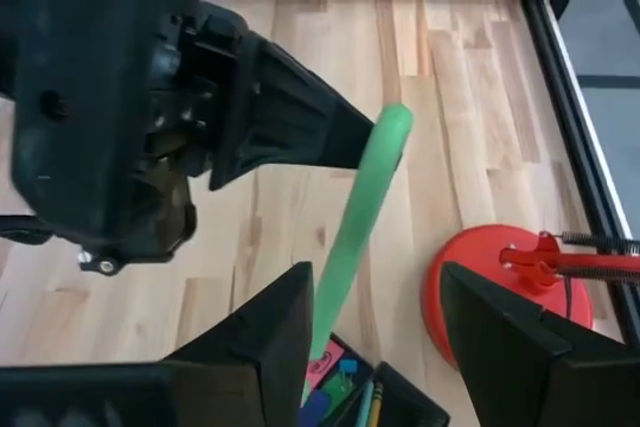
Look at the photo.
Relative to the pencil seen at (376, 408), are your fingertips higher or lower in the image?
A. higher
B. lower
A
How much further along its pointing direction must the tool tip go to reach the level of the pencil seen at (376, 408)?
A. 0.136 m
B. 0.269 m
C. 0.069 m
A
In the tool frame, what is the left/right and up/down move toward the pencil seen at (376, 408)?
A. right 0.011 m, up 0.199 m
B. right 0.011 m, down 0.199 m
B
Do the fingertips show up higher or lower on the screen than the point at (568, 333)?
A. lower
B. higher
B
